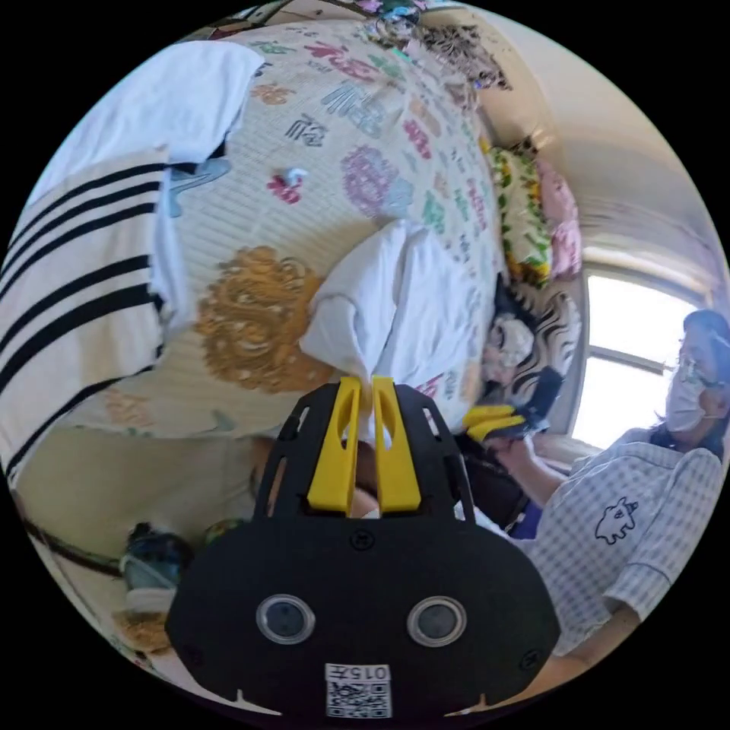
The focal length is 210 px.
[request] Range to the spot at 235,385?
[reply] 18.9 centimetres
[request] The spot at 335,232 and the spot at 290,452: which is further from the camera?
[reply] The spot at 335,232
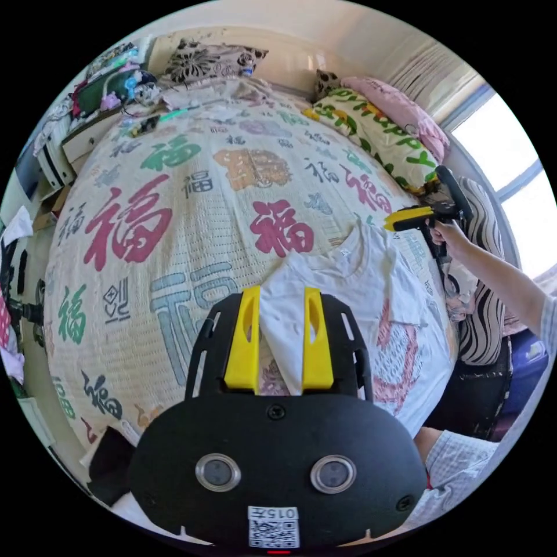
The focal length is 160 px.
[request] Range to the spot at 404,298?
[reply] 32.8 centimetres
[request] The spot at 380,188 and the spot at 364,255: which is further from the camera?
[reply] The spot at 380,188
